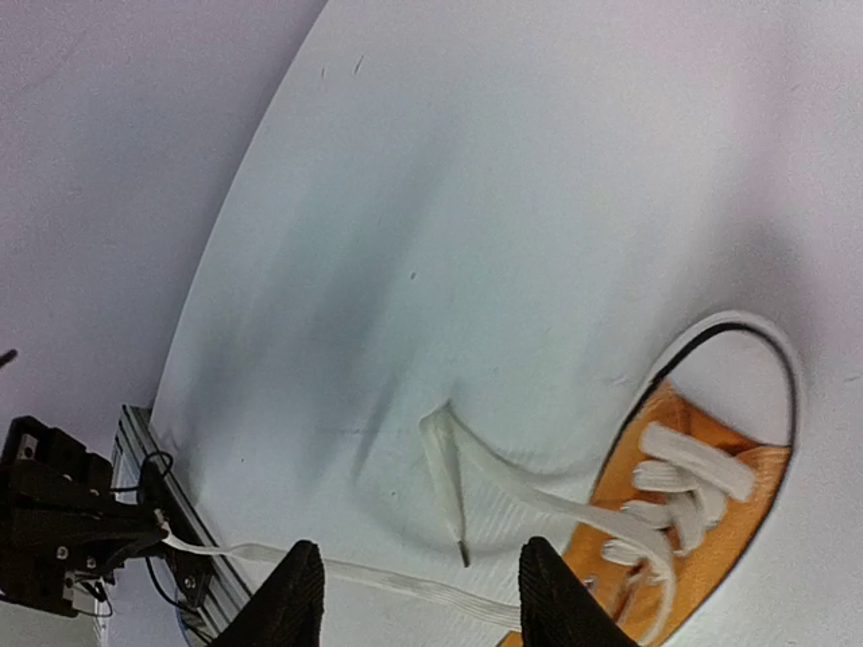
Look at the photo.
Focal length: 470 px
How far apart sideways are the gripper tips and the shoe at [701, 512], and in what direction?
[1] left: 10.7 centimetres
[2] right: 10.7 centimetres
2
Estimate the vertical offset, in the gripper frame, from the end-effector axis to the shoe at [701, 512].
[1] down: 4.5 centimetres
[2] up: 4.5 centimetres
1
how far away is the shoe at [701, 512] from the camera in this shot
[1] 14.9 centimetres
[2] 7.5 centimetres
1
